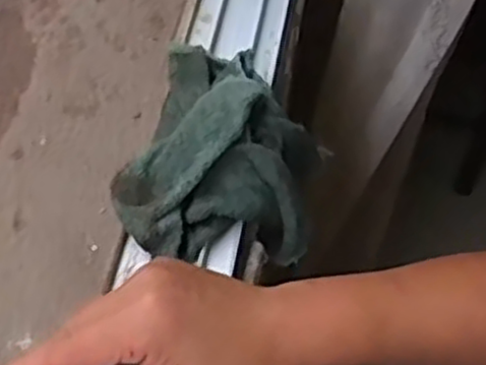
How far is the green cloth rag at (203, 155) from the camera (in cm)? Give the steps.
Edge pixels: (191, 45), (191, 263)
Physical size ≈ 13.8 cm
Apparent size = 263 - 45 = 218 px
Focal length ≈ 740 px
Depth = focal length · physical size / apparent size = 740 · 13.8 / 218 = 46.8 cm
